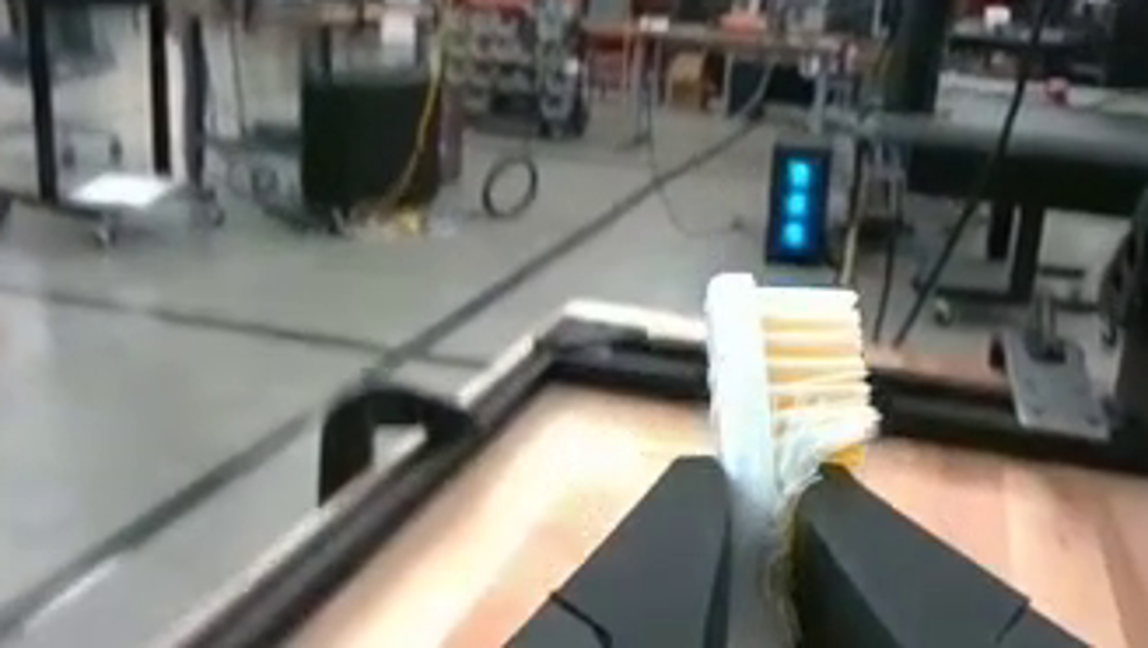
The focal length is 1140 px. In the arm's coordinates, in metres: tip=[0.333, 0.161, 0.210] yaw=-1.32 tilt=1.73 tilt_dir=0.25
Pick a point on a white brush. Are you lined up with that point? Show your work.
White brush: pixel (792, 404)
Where the gripper would land if lowered straight down: (755, 505)
Gap right in the image ≈ 0.003 m
Gap up in the image ≈ 0.005 m
Image right, in the arm's axes = (cos(yaw), sin(yaw)) = (cos(-1.32), sin(-1.32)) = (0.248, -0.969)
Image up, in the arm's axes = (-sin(yaw), cos(yaw)) = (0.969, 0.248)
Move = gap right × image right + gap up × image up = 0.003 × (0.248, -0.969) + 0.005 × (0.969, 0.248) = (0.006, -0.002) m
New position = tip + move = (0.333, 0.161) + (0.006, -0.002) = (0.339, 0.159) m
Length of the move = √(0.006² + (-0.002)²) = 0.006 m
Lined up (within 0.02 m)? 0.006 < 0.02, so yes
